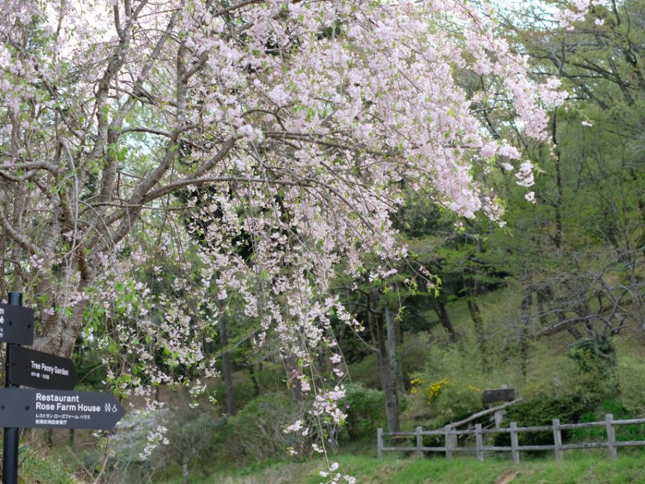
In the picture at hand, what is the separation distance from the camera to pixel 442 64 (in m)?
4.97

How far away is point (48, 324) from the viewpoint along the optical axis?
5.71 metres

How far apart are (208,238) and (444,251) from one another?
40.5 feet

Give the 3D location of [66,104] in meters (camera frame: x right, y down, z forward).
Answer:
(-1.90, -1.02, 5.31)

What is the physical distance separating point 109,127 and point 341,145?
210 cm

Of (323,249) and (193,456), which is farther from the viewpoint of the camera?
(193,456)

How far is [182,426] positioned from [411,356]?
911 cm

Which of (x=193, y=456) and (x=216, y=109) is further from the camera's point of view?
(x=193, y=456)

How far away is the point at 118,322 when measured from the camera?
8922 mm

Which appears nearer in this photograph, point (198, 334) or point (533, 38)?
point (198, 334)

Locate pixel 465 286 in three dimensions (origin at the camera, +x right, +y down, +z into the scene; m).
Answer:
(4.83, 1.50, 24.28)

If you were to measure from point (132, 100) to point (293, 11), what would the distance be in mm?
2195

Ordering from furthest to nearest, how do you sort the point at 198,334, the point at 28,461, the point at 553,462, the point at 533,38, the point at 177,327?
1. the point at 533,38
2. the point at 553,462
3. the point at 177,327
4. the point at 198,334
5. the point at 28,461

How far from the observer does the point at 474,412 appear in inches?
682

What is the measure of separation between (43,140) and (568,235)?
44.6ft

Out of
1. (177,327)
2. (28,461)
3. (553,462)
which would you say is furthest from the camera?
(553,462)

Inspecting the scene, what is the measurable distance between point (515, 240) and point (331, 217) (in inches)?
504

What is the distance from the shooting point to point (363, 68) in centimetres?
527

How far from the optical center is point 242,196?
7.49m

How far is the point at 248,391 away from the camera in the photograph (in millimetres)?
29605

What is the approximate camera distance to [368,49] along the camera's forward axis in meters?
4.98

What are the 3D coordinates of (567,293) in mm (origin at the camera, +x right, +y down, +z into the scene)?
(5459, 1152, 16062)

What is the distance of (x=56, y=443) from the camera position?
22.2 m
